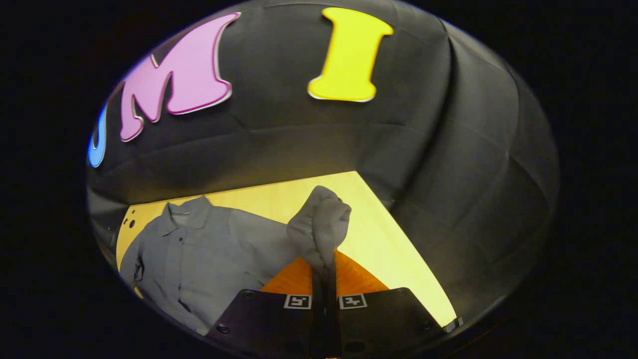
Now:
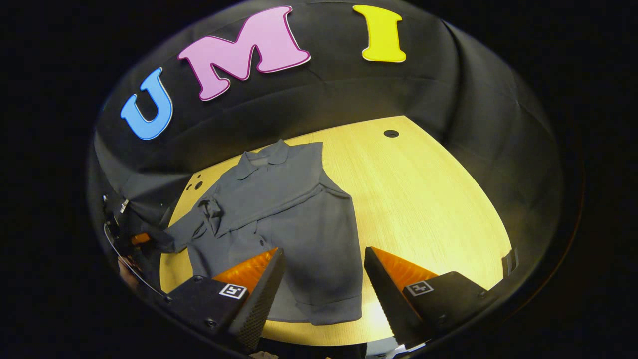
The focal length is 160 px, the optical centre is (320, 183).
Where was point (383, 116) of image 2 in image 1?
[328, 173]
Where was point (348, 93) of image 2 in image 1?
[281, 146]
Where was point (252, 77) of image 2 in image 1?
[163, 118]
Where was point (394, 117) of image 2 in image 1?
[341, 174]
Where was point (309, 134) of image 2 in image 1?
[239, 190]
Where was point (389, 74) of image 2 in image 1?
[342, 118]
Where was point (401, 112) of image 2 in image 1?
[353, 166]
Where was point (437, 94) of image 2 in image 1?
[404, 144]
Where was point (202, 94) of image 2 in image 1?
[122, 133]
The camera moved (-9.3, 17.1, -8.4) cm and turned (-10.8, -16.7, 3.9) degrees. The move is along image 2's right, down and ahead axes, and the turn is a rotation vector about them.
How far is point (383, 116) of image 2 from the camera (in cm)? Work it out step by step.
Match in image 1: (328, 173)
Lens distortion: too large to triangulate
Depth by eye: about 58.3 cm
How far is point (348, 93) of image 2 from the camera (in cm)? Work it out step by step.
Match in image 1: (281, 146)
Lens distortion: too large to triangulate
Depth by eye: about 46.7 cm
